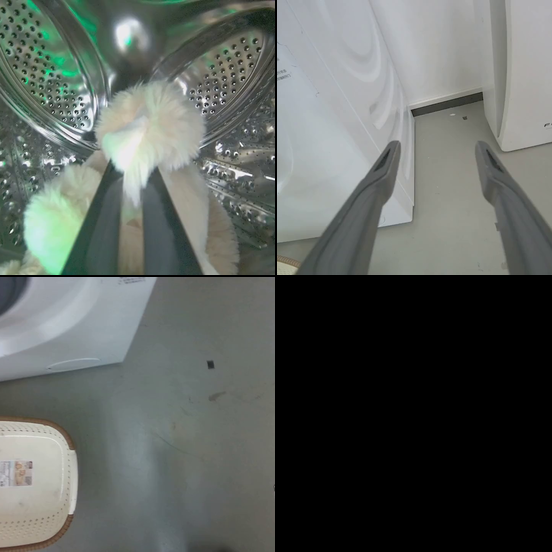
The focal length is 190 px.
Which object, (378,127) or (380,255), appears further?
(380,255)

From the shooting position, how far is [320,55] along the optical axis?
10.78 inches

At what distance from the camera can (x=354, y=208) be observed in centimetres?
7.1

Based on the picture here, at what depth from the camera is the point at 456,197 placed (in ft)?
1.763

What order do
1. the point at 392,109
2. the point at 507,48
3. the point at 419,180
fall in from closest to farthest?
the point at 507,48 → the point at 392,109 → the point at 419,180

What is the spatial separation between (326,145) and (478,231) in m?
0.397

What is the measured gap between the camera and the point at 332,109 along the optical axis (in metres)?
0.272

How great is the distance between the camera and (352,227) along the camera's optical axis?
0.065 metres

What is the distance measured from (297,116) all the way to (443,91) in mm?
627

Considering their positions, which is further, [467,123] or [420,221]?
[467,123]

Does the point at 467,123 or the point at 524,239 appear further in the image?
the point at 467,123

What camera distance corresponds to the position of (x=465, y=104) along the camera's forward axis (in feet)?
2.760

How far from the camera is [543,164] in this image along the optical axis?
512mm

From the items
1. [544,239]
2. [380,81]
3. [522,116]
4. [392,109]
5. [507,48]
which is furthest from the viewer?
[392,109]

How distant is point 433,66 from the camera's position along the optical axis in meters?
0.731

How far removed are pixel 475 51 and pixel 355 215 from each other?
0.751 m

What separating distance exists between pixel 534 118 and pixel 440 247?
0.412 metres

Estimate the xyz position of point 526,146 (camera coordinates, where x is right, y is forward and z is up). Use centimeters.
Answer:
(34.8, 55.1, -2.8)

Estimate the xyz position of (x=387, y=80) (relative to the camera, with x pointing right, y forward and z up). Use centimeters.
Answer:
(-8.2, 59.2, 17.7)

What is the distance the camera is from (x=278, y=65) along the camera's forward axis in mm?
227

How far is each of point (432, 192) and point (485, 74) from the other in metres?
0.383

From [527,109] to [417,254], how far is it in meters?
0.456

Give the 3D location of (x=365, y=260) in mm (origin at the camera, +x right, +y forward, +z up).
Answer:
(-16, 64, -41)
